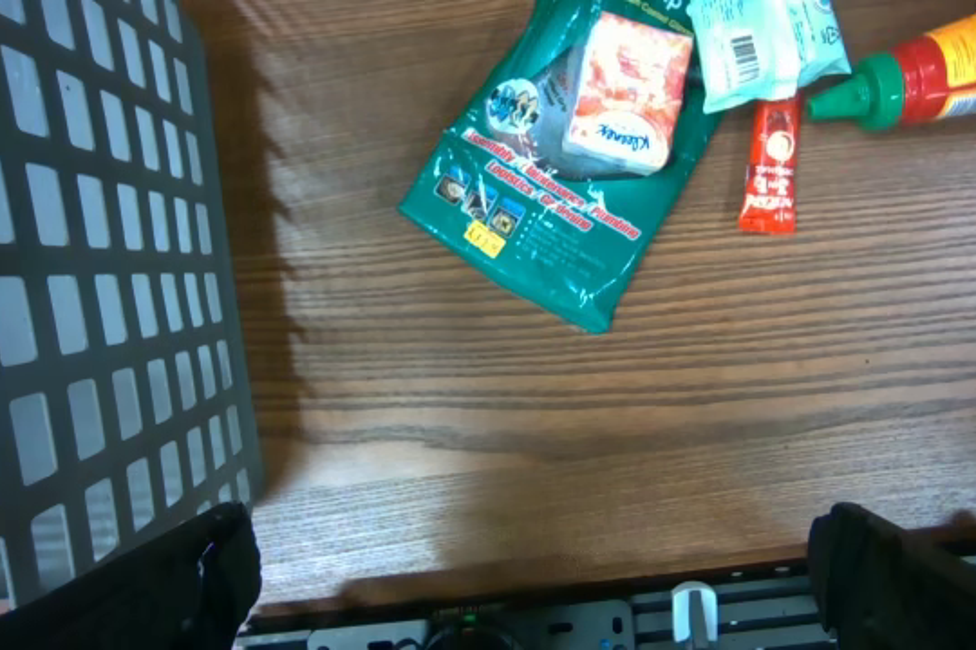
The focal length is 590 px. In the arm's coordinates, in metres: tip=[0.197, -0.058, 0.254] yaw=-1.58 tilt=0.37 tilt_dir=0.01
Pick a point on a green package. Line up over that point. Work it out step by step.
Green package: pixel (550, 181)
Where the gripper would land: (543, 344)
Gap right in the image ≈ 0.003 m
Gap up in the image ≈ 0.095 m
Image right, in the arm's axes = (cos(yaw), sin(yaw)) = (cos(-1.58), sin(-1.58)) = (-0.009, -1.000)
Image up, in the arm's axes = (-sin(yaw), cos(yaw)) = (1.000, -0.009)
Move = gap right × image right + gap up × image up = 0.003 × (-0.009, -1.000) + 0.095 × (1.000, -0.009) = (0.095, -0.004) m
Target = tip + move = (0.197, -0.058) + (0.095, -0.004) = (0.292, -0.062) m
Length of the move = √(0.095² + (-0.004)²) = 0.095 m
Lined up before moving (within 0.02 m)? 0.095 ≥ 0.02, so no
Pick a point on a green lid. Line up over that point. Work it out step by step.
Green lid: pixel (868, 98)
Where the gripper would land: (543, 344)
Gap right in the image ≈ 0.176 m
Gap up in the image ≈ 0.142 m
Image right, in the arm's axes = (cos(yaw), sin(yaw)) = (cos(-1.58), sin(-1.58)) = (-0.009, -1.000)
Image up, in the arm's axes = (-sin(yaw), cos(yaw)) = (1.000, -0.009)
Move = gap right × image right + gap up × image up = 0.176 × (-0.009, -1.000) + 0.142 × (1.000, -0.009) = (0.140, -0.177) m
Target = tip + move = (0.197, -0.058) + (0.140, -0.177) = (0.337, -0.235) m
Length of the move = √(0.140² + (-0.177)²) = 0.226 m
Lined up before moving (within 0.02 m)? 0.226 ≥ 0.02, so no
